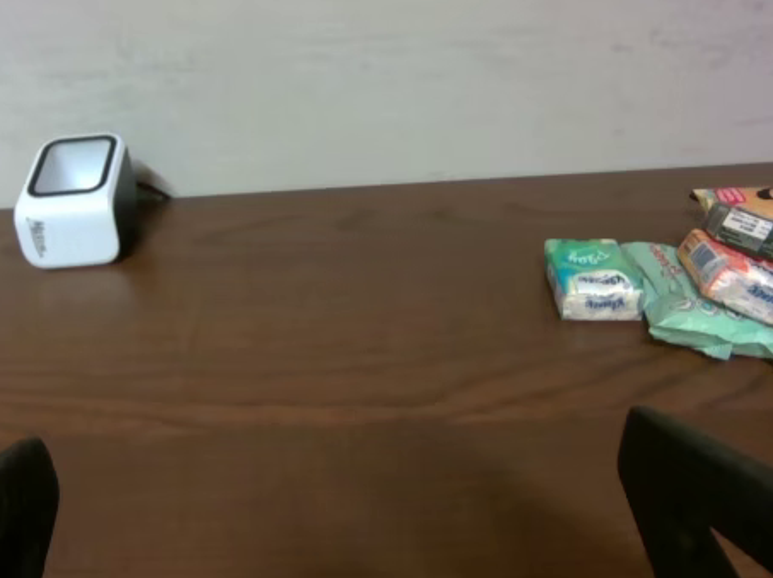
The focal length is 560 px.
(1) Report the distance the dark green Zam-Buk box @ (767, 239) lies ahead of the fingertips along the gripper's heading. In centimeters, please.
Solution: 25.7 cm.
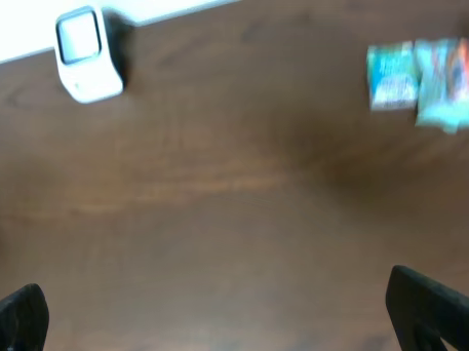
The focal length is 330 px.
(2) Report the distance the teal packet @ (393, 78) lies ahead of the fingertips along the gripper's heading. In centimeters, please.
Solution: 36.2 cm.
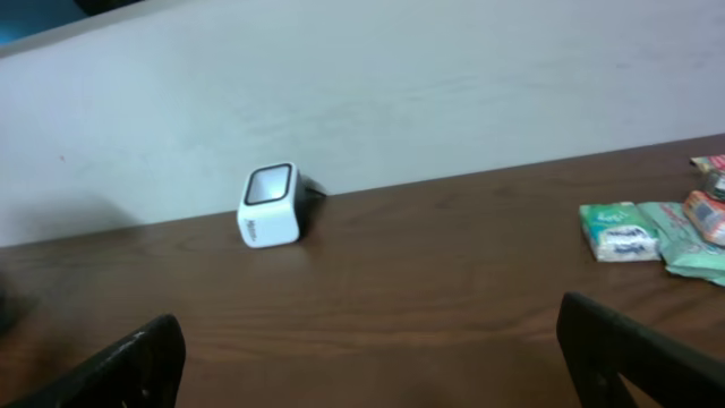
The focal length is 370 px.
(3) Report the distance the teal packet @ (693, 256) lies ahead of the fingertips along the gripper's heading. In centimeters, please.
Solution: 20.2 cm.
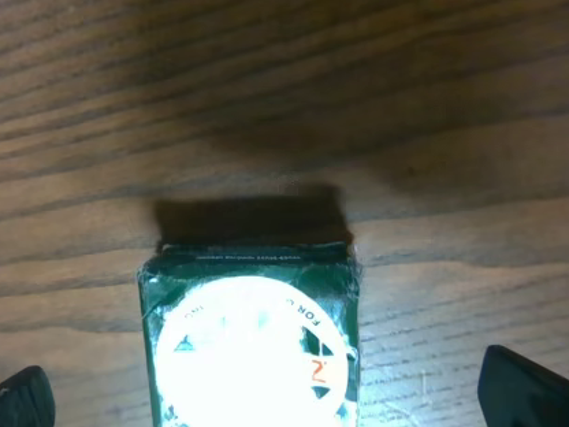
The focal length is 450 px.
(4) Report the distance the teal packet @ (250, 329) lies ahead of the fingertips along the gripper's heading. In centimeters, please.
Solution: 3.0 cm.
